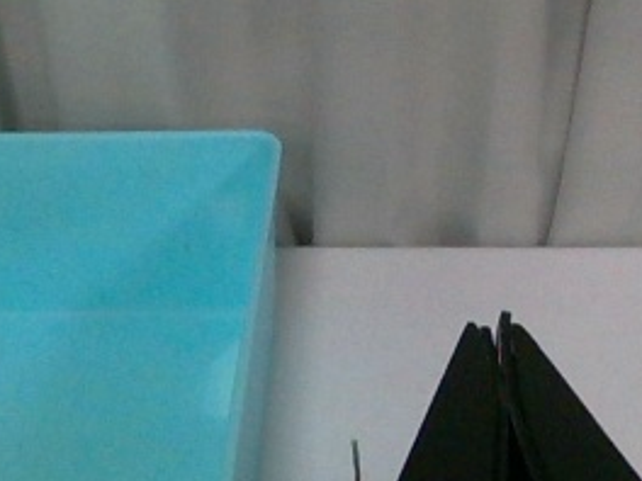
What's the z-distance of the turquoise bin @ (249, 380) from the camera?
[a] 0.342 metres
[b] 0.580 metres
a
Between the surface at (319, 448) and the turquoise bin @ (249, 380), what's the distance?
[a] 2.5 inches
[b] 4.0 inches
b
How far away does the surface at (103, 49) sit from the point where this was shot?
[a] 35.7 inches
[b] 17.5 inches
b
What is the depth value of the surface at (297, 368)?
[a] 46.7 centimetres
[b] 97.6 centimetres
a
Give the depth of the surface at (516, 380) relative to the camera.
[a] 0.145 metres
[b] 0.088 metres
b
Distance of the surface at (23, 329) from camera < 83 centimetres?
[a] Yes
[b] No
a
